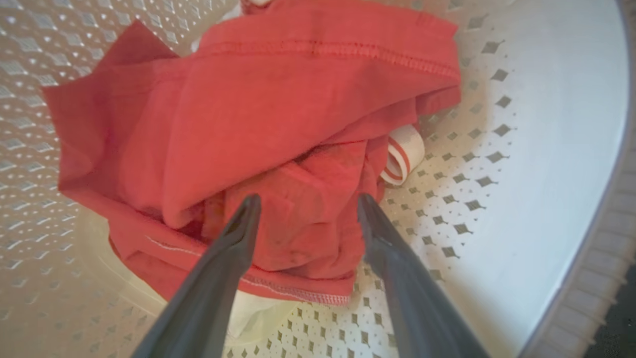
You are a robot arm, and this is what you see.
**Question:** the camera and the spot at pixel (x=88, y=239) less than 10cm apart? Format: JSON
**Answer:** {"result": false}

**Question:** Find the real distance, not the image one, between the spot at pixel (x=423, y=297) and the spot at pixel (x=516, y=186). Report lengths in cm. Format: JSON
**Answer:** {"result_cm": 7.1}

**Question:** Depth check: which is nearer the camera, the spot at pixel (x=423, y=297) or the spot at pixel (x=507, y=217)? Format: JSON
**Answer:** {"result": "spot at pixel (x=423, y=297)"}

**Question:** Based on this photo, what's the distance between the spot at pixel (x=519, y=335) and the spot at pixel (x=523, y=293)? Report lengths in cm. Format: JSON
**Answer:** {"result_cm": 1.4}

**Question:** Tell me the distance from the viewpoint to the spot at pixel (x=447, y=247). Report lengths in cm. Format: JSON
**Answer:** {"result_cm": 11.6}

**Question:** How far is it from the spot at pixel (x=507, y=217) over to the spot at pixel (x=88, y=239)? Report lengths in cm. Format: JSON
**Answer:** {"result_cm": 28.0}

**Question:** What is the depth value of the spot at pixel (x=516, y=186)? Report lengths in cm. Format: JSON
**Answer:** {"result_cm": 9.8}

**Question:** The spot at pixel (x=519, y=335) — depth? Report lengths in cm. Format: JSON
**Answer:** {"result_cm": 7.8}

